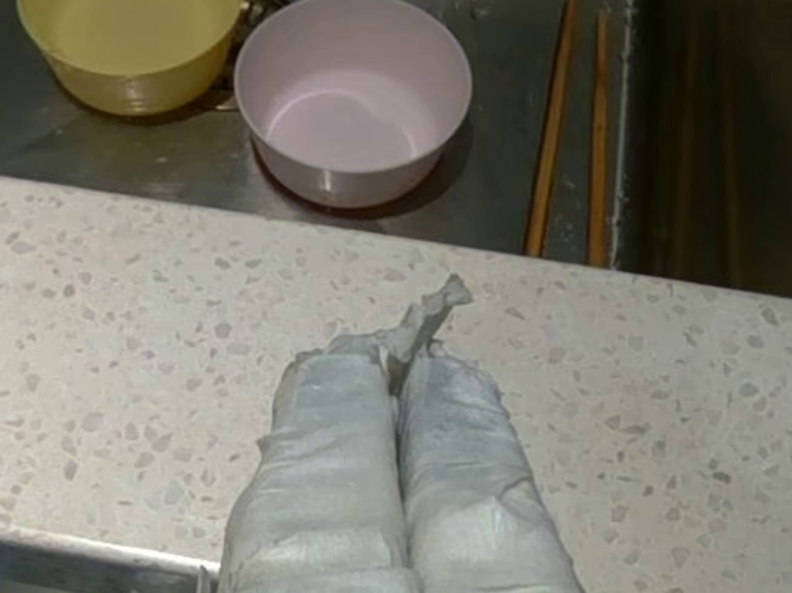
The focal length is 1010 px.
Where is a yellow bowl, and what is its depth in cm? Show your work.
Position in the image: (131, 5)
Edges: (17, 14), (241, 14)
Apparent size = 241 − 17 = 224 px
Actual size ≈ 12.0 cm
Distance from the camera = focal length × actual size / apparent size = 1010 × 12.0 / 224 = 54.1 cm
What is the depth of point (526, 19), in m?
0.571
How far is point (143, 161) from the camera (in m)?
0.545
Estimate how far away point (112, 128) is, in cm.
55.4
